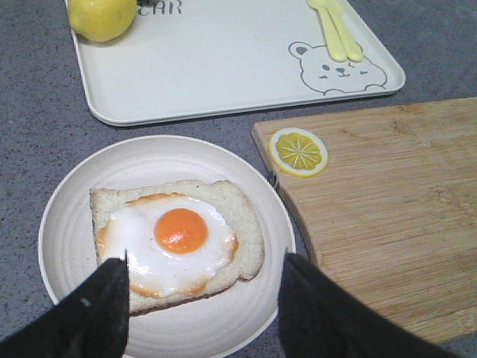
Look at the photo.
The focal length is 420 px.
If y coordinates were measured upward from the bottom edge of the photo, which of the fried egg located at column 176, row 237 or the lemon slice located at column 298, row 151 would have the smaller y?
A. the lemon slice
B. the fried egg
B.
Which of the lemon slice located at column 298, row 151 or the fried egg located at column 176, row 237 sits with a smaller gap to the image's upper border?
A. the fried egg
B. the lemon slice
B.
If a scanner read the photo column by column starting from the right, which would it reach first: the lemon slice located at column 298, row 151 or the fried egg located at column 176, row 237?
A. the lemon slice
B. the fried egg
A.
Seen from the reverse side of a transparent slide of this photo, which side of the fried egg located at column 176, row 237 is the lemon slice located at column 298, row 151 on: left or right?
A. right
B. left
B.
